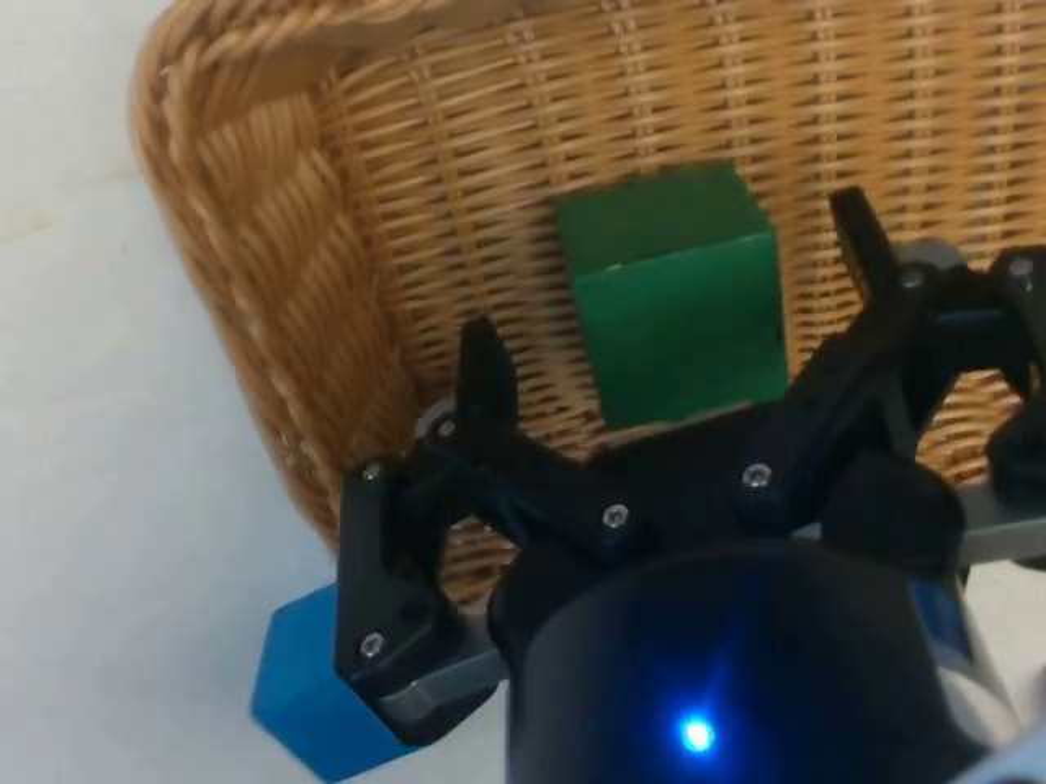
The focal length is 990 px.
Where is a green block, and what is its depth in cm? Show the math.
Position in the image: (675, 293)
Opposite edges: (581, 318), (778, 271)
Span in the image = sqrt((778 - 581)**2 + (318 - 271)**2) = 203 px
Real span ~ 4.9 cm
Depth = focal length * real span / span in the image = 990 * 4.9 / 203 = 23.9 cm
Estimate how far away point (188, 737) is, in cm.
42.8
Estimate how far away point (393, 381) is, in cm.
30.7
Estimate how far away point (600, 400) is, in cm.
26.1
